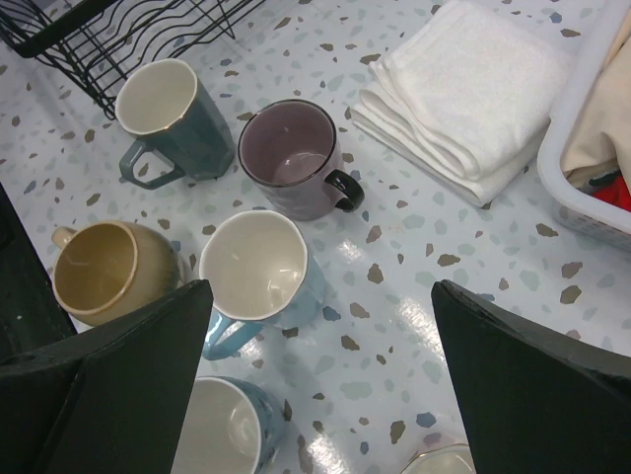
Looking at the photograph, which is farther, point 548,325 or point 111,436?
point 548,325

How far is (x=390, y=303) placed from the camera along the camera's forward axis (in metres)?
0.36

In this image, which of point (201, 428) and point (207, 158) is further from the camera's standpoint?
point (207, 158)

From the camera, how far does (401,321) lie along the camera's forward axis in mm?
354

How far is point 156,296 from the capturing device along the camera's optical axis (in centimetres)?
34.4

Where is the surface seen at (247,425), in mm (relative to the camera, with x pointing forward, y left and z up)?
(336, 66, -158)

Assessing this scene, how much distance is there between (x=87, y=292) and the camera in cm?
35.6

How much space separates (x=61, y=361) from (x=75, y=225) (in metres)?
0.46

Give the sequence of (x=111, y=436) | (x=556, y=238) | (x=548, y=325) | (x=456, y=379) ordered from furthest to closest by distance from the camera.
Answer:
(x=556, y=238)
(x=548, y=325)
(x=456, y=379)
(x=111, y=436)

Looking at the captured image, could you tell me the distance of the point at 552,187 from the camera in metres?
0.26

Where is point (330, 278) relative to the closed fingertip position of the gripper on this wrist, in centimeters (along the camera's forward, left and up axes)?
(22.9, -0.9, -1.7)

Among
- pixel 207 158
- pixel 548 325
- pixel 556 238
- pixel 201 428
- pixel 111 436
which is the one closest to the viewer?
pixel 111 436

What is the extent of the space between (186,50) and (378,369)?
474mm

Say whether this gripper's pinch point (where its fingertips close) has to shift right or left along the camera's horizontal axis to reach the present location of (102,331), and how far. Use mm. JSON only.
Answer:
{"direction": "left", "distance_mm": 53}

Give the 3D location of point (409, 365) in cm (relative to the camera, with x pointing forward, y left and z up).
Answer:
(34.0, -7.6, -10.8)

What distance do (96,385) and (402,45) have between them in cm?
44.6

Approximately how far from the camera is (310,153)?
0.42 meters

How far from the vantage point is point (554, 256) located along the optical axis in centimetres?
34.6

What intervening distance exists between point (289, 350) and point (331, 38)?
0.38 metres

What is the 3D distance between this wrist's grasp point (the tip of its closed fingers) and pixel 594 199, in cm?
21.5

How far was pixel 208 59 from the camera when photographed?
1.668 ft

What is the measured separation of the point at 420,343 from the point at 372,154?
0.655ft

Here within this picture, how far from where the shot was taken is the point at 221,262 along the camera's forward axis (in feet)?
0.97

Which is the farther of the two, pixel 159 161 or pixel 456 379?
pixel 159 161

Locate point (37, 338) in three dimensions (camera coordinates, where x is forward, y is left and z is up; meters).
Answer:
(0.413, 0.308, -0.102)

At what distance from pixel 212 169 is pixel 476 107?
0.28 meters

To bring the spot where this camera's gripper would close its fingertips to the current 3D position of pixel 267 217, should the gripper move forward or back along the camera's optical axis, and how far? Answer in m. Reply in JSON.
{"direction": "forward", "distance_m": 0.143}
